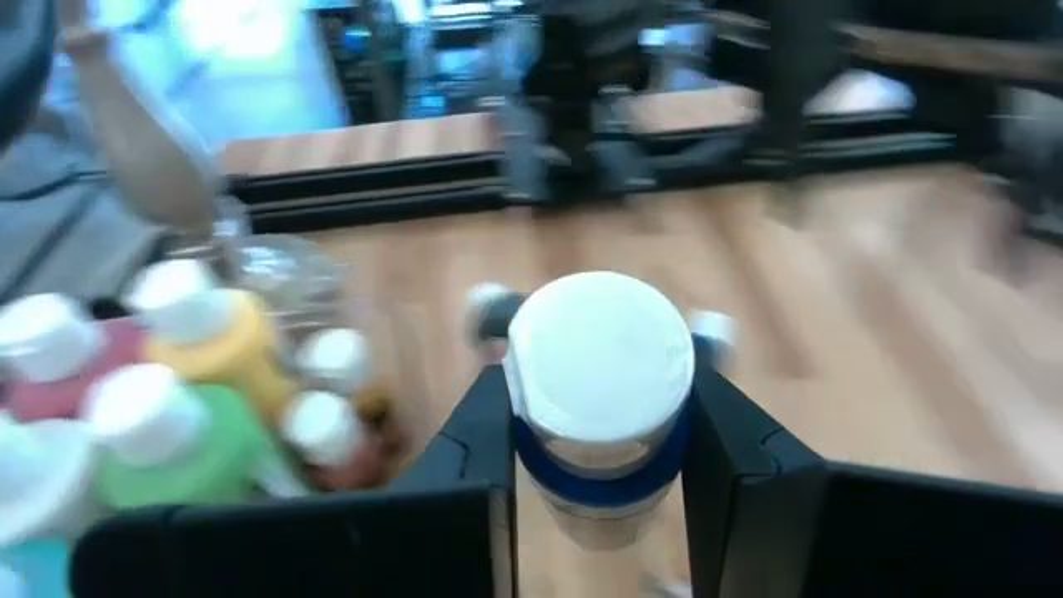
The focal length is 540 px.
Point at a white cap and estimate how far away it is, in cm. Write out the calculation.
Location: (53, 341)
Edge pixels: (52, 294), (52, 381)
Size in the image = 381 - 294 = 87 px
Real size ~ 3.3 cm
Distance = focal length * real size / size in the image = 540 * 3.3 / 87 = 20.5 cm
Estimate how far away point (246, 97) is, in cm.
252.9
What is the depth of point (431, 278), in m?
0.445
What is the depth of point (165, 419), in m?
0.175
